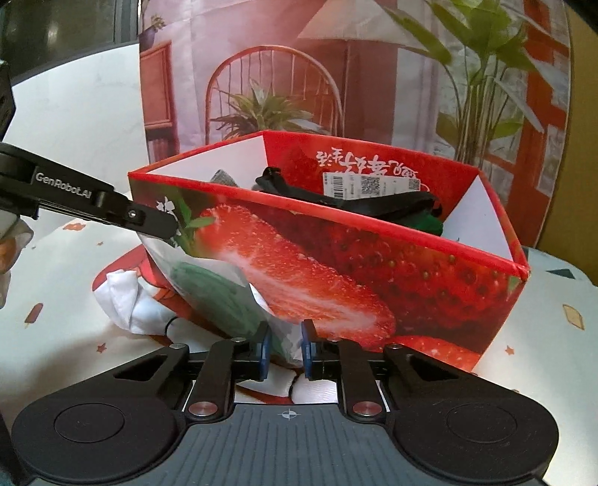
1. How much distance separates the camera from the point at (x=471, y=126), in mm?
Approximately 431 mm
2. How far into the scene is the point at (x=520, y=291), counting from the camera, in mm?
Approximately 100 mm
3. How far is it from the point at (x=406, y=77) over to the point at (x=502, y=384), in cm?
Approximately 56.3 cm
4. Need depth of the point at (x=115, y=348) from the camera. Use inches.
Approximately 8.5 in
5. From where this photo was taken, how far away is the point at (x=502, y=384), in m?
Approximately 0.176 m
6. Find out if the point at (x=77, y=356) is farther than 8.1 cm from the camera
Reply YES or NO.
YES
